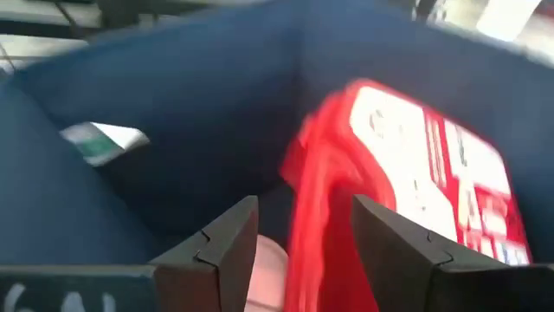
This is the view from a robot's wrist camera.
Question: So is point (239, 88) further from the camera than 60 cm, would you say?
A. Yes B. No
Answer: B

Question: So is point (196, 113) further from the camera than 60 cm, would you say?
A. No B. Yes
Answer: A

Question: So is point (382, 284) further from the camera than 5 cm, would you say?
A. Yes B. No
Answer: A

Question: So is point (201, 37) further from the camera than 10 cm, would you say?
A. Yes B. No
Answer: A

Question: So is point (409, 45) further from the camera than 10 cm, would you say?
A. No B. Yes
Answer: B

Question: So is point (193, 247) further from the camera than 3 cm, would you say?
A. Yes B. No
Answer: A

